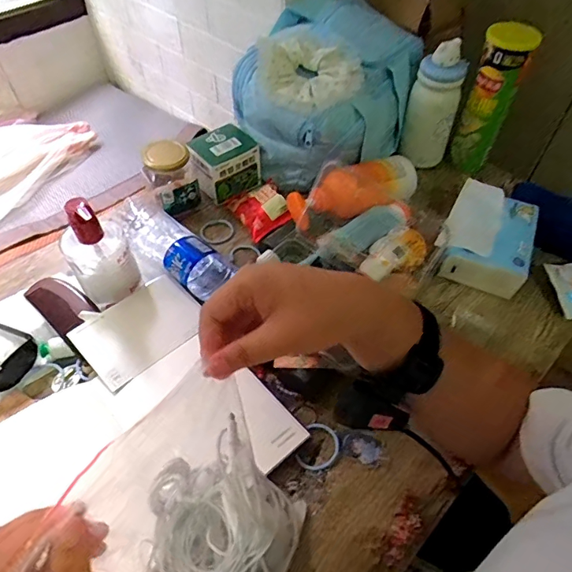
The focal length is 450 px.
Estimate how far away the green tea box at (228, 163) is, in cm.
69.2
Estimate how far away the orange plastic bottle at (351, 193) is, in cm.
62.9
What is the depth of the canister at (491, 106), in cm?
67.5
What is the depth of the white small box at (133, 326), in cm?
52.7
